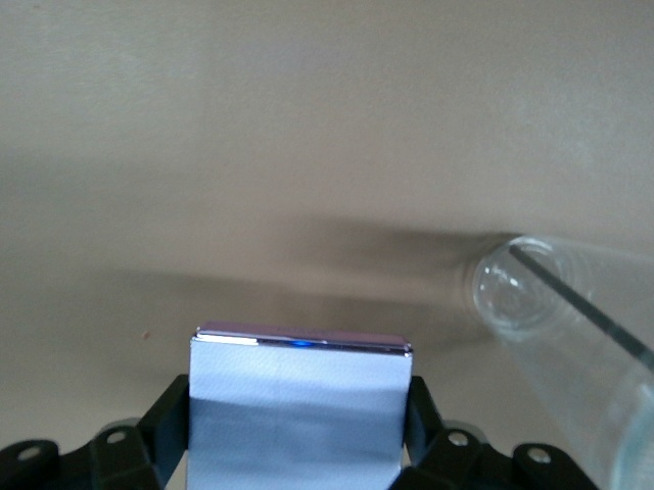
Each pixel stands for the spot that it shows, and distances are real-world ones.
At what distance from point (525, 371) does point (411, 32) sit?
215mm

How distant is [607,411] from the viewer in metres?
0.262

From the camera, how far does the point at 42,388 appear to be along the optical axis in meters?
0.244

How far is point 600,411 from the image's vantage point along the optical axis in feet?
0.859

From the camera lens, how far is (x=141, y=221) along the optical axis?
0.221 meters

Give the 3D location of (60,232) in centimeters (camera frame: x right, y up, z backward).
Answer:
(-15.2, 0.8, -22.1)

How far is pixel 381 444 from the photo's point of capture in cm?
13.7

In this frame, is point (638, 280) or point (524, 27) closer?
point (524, 27)

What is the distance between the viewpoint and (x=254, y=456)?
13.8 cm

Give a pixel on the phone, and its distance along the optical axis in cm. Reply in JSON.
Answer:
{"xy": [300, 409], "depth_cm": 13.6}

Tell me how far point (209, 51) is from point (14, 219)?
0.144 meters

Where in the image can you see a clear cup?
(531, 296)

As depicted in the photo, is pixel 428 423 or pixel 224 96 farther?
pixel 224 96

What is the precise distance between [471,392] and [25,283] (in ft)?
0.920

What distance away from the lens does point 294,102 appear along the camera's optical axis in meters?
0.209

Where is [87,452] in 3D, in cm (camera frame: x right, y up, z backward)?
(-6.5, -5.6, -10.5)

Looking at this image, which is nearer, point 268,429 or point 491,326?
point 268,429

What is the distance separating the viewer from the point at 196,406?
13.6cm

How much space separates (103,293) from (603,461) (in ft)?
1.138
